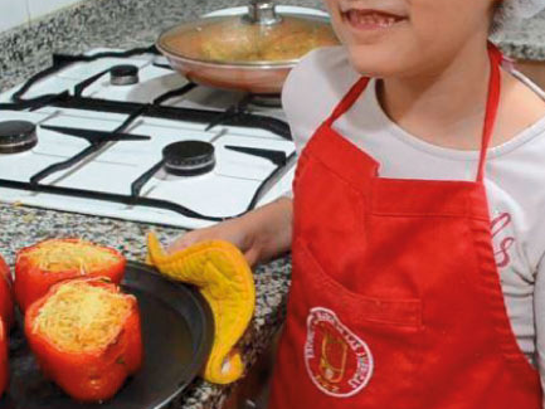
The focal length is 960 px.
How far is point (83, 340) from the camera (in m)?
0.73
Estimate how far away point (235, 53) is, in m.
1.52
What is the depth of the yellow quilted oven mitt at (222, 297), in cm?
85.8
